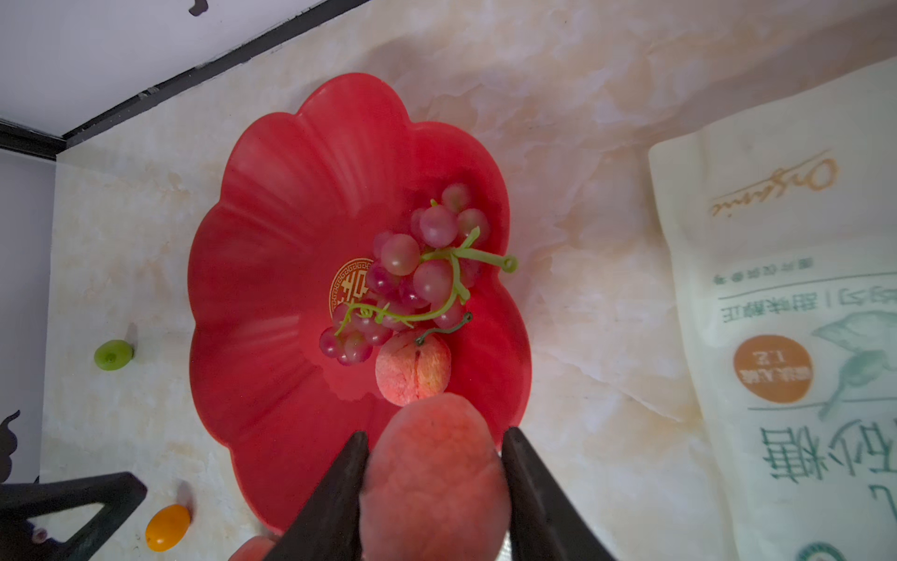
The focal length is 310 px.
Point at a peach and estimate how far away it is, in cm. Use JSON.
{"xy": [434, 492], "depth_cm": 6.9}
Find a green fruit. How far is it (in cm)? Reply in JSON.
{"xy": [113, 355], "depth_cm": 34.8}
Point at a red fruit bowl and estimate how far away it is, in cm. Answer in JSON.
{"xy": [331, 172], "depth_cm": 21.9}
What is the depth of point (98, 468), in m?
0.391
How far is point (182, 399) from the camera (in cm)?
32.3
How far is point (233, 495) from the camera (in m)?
0.282
